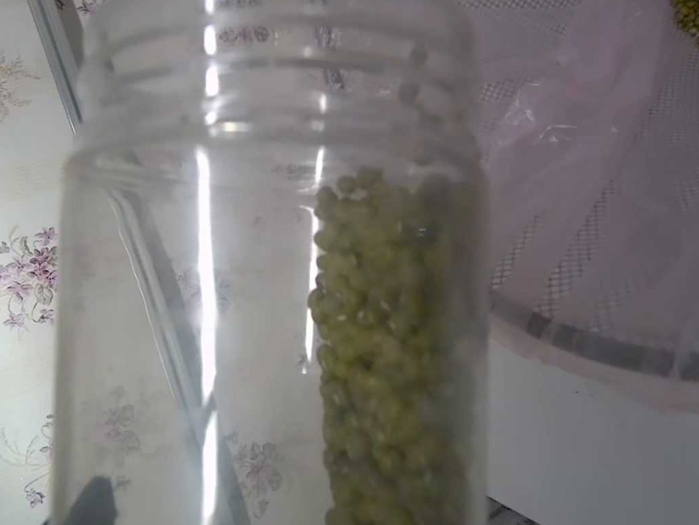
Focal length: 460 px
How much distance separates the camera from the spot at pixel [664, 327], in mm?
Approximately 152 mm.
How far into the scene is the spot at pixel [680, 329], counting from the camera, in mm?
The camera is 148 mm from the spot at pixel [680, 329].
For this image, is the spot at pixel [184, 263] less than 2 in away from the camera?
no
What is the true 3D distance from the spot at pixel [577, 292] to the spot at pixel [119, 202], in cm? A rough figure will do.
approx 15 cm
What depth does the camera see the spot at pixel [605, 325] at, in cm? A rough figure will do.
Close to 16 cm.
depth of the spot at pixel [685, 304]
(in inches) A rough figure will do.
About 6 in from the camera.
